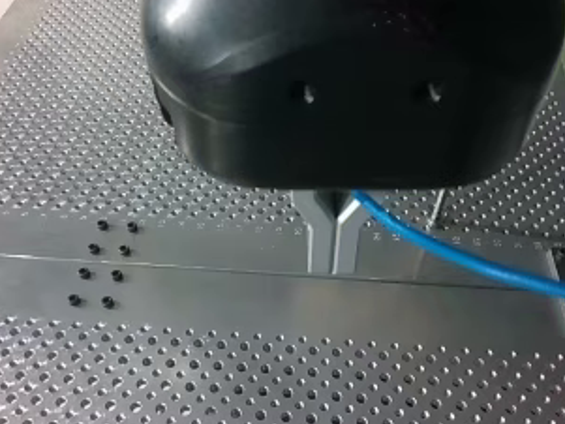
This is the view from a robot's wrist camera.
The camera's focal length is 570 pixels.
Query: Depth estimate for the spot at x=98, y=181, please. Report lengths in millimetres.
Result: 624 mm.
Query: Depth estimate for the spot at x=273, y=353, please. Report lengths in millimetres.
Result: 484 mm.
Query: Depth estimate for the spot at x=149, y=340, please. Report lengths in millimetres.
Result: 493 mm.
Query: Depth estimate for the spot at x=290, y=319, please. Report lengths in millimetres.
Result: 507 mm.
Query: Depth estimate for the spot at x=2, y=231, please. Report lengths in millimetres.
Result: 574 mm.
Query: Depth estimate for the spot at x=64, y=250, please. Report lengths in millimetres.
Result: 558 mm.
